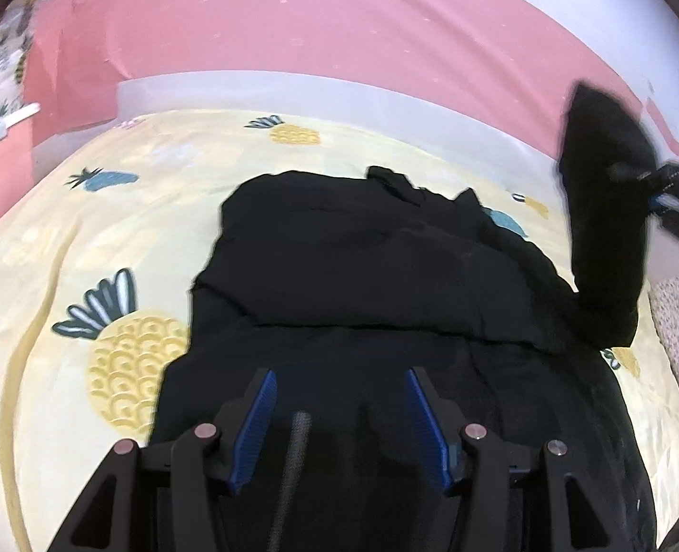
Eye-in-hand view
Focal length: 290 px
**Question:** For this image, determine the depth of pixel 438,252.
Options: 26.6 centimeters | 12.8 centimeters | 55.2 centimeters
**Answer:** 26.6 centimeters

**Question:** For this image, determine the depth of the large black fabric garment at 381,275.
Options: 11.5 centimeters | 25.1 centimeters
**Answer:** 25.1 centimeters

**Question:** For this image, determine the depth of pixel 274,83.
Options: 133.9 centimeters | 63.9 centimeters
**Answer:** 63.9 centimeters

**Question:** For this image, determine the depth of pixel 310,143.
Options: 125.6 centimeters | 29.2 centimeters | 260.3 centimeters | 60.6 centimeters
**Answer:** 60.6 centimeters

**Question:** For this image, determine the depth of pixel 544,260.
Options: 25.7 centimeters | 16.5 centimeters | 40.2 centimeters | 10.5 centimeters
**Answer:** 40.2 centimeters

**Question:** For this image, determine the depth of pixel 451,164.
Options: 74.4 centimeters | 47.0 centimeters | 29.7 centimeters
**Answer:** 74.4 centimeters

